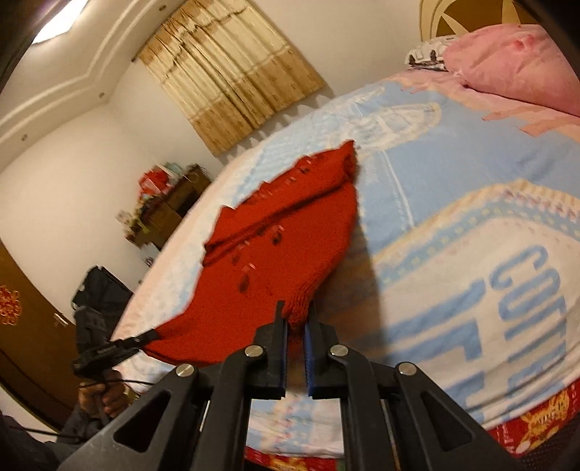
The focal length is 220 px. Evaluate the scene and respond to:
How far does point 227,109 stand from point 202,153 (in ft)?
2.308

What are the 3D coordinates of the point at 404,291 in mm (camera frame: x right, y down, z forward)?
(85, 31, 152)

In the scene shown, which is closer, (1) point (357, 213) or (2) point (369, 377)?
(2) point (369, 377)

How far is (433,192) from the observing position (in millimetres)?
195

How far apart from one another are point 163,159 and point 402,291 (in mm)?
3328

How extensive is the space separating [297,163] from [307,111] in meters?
1.903

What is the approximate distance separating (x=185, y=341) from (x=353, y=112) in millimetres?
843

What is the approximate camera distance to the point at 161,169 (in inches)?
94.17

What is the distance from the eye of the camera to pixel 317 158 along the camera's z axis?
0.513 metres

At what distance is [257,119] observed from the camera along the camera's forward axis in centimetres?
205.6

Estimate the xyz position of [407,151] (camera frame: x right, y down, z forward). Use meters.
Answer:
(0.193, -0.164, 0.309)

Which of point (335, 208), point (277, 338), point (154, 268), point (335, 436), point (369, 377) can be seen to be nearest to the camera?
point (369, 377)

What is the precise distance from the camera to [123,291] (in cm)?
167.2

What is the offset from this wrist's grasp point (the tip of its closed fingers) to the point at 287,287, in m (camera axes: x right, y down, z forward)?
(-0.006, 0.009, 0.139)

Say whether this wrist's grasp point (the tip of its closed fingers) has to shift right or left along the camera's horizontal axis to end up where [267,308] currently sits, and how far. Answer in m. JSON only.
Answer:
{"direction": "left", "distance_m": 0.031}

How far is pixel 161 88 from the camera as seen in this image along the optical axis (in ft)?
6.085

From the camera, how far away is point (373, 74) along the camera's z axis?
5.187 feet

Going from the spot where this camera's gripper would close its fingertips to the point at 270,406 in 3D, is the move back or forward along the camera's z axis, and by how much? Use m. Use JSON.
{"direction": "forward", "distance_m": 0.035}

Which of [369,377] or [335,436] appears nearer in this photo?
[369,377]

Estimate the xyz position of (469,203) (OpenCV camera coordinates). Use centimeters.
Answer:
(15.3, -4.1, 14.4)

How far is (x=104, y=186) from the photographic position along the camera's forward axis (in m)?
1.860

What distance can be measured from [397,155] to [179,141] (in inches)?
114.52

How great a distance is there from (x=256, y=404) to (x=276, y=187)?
483 mm

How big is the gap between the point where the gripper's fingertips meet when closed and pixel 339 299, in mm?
80

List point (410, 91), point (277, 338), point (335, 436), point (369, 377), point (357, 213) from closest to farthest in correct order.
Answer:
point (369, 377)
point (277, 338)
point (335, 436)
point (357, 213)
point (410, 91)

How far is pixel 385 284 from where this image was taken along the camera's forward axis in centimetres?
17.1
